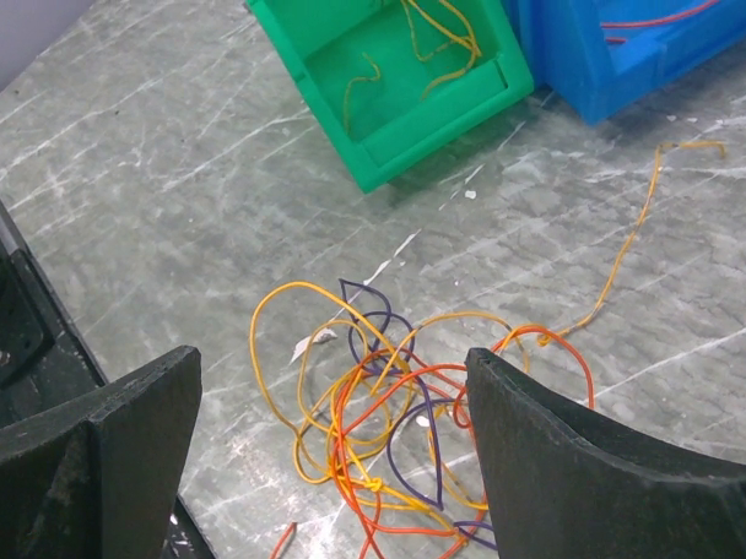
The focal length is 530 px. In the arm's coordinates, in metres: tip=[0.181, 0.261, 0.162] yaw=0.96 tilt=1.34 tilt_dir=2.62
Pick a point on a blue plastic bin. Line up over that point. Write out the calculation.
Blue plastic bin: pixel (603, 72)
Spot straight below the gripper: (438, 449)
Offset right in the image: about 0.107 m
Offset up in the image: about 0.169 m
Image right, in the arm's axes = (cos(yaw), sin(yaw)) = (cos(0.96), sin(0.96)) = (0.574, 0.819)
Image up, in the arm's axes = (-sin(yaw), cos(yaw)) = (-0.819, 0.574)
Move = offset right * image right + offset up * image up = 0.107 * (0.574, 0.819) + 0.169 * (-0.819, 0.574) = (-0.077, 0.185) m
Target = tip + move = (0.181, 0.261) + (-0.077, 0.185) = (0.104, 0.446) m
Length of the move = sqrt((-0.077)^2 + 0.185^2) = 0.200 m
Already lined up (within 0.02 m)? 0.200 >= 0.02, so no
